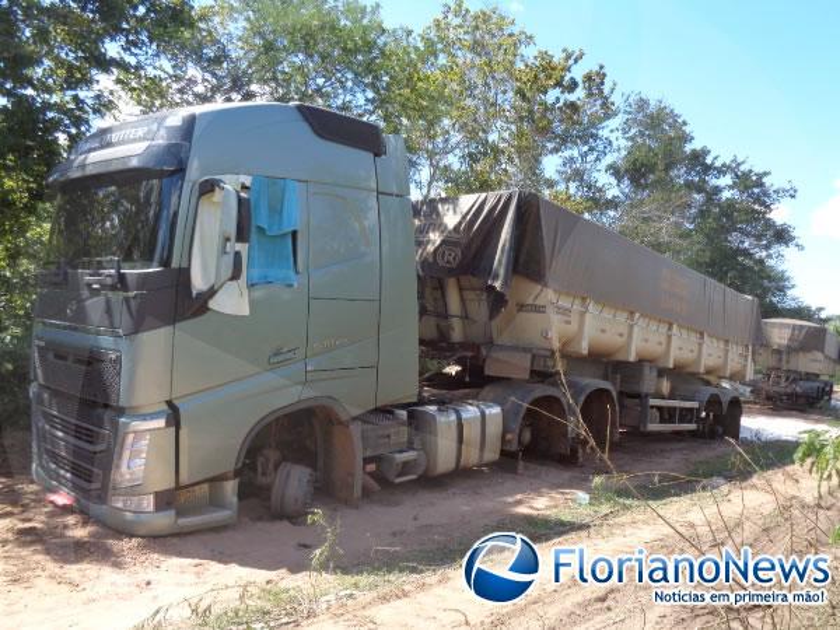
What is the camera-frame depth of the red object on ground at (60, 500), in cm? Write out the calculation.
Edges: (47, 500), (73, 500)
Real size across the line of sight ~ 19.5 cm
Size in pixels = 73 - 47 = 26 px
Focal length ~ 660 px
Distance = focal length * real size / size in pixels = 660 * 19.5 / 26 = 495.0 cm
